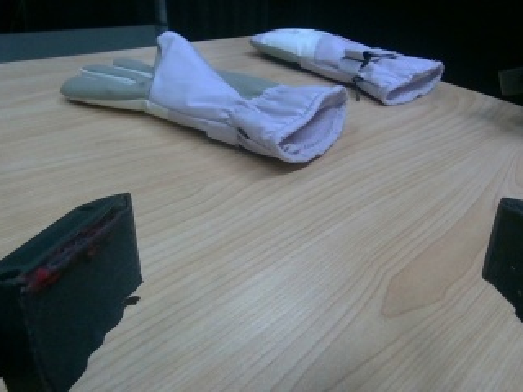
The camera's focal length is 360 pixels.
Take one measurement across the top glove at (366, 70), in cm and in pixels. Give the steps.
True size ≈ 24.3 cm
Edge pixels: (250, 40), (432, 88)
Apparent size = √((432 − 250)² + (88 − 40)²) = 188 px
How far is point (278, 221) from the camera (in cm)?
20.4
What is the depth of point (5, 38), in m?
1.31
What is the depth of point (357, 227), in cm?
20.3
